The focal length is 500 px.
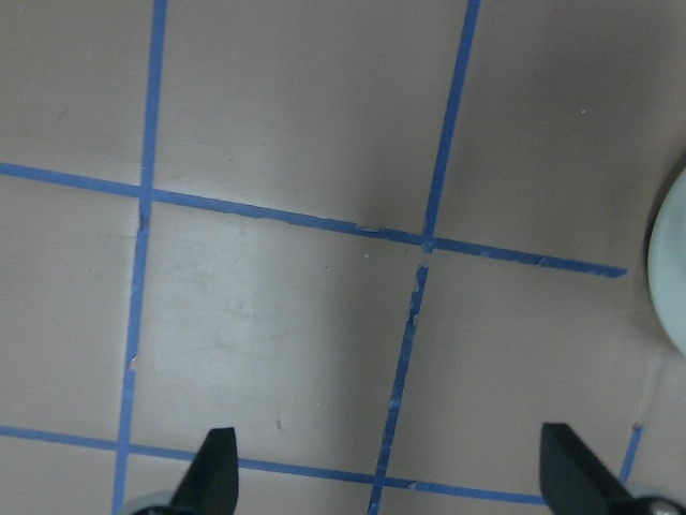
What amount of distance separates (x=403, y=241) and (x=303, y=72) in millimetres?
173

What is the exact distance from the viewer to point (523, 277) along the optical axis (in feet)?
1.52

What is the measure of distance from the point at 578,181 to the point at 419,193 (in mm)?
145

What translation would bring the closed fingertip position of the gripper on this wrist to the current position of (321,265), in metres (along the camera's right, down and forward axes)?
(-0.036, -0.050, 0.296)

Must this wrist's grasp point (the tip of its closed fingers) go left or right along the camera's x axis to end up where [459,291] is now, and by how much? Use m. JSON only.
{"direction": "right", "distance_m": 0.093}

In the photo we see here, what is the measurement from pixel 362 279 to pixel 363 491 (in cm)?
22.1

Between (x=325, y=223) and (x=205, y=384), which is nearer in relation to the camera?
(x=325, y=223)

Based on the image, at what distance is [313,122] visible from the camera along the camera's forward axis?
17.23 inches

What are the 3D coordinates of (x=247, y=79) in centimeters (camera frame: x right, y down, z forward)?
(-8.8, -15.4, 43.1)

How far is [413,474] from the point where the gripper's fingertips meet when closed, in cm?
37.7

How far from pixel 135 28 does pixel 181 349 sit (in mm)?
288

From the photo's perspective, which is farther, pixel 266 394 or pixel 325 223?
pixel 266 394

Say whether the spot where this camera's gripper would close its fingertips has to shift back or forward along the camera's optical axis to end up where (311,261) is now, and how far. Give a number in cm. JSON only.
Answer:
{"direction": "forward", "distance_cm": 29.5}

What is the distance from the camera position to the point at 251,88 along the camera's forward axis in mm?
433

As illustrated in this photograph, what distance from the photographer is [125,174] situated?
1.451 ft

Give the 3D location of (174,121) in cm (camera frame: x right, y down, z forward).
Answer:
(-15.3, -11.9, 43.6)

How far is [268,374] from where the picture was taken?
477 mm

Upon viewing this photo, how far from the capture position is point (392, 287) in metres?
0.46

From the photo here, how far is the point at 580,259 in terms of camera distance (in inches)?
18.16

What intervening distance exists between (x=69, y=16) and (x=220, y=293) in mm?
269

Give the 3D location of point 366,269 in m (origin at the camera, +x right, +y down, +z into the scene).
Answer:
(0.017, 0.012, 0.457)

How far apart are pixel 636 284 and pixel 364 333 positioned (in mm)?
260

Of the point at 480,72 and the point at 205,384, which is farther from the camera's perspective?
the point at 205,384

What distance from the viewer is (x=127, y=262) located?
1.500 ft

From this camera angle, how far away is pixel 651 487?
49.7 cm
